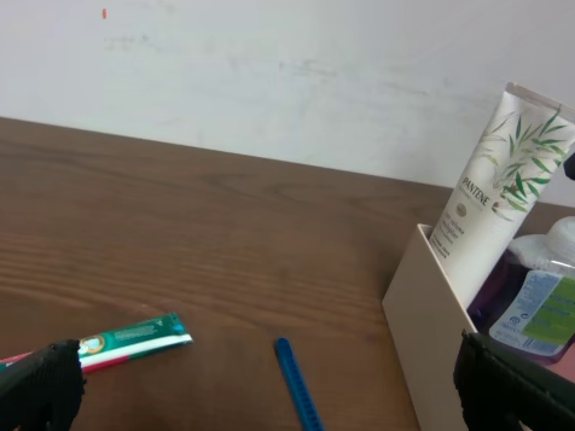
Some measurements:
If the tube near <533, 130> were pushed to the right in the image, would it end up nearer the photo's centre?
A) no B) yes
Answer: A)
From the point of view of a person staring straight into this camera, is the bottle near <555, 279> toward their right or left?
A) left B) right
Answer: A)
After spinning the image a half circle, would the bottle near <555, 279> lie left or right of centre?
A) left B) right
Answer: A)
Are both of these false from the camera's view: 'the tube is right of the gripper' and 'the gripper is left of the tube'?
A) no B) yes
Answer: A)
